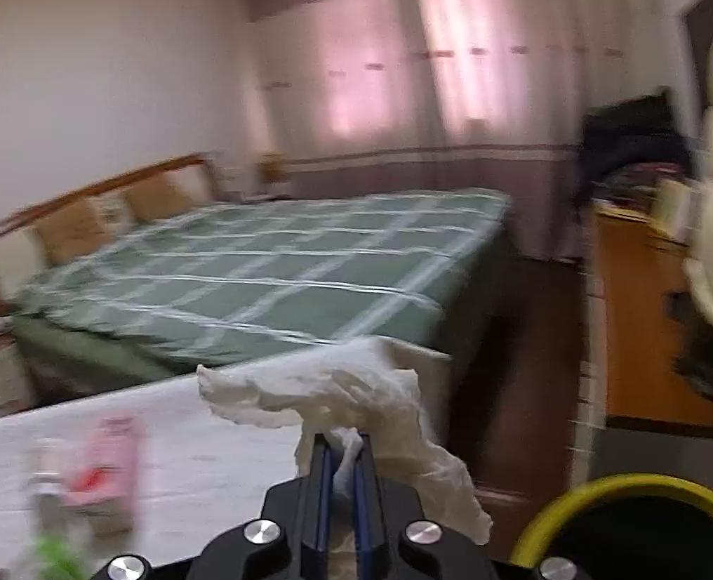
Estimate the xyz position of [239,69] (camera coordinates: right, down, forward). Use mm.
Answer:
(-977, -1940, 3307)

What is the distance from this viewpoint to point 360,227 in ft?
5.875

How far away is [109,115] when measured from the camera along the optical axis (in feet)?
7.720

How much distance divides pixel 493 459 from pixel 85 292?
181.0 centimetres

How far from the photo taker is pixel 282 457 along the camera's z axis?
334 millimetres

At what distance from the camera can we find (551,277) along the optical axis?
2577mm

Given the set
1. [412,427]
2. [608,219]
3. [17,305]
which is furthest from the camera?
[17,305]

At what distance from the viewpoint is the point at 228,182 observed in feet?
10.831

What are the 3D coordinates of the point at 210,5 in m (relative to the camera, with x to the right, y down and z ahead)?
(-1.186, -2.471, 2.935)

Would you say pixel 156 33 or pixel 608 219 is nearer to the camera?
pixel 608 219

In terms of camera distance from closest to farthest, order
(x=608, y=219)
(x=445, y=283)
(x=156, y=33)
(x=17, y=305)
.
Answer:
(x=445, y=283) → (x=608, y=219) → (x=17, y=305) → (x=156, y=33)

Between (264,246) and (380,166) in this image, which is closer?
(264,246)

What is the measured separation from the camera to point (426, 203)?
2.050 metres

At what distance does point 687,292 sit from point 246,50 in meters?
3.685

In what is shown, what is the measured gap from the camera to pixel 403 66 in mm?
2783

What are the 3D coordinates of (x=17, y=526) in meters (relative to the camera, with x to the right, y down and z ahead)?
(-0.319, 0.211, 0.263)

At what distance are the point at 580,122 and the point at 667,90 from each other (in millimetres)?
666

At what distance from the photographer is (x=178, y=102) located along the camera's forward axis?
2.829 metres

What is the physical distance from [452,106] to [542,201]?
35.02 inches

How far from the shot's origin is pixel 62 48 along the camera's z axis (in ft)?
6.439

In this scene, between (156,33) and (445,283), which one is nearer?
(445,283)

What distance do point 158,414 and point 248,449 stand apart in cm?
11.9

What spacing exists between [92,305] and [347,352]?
1443 millimetres
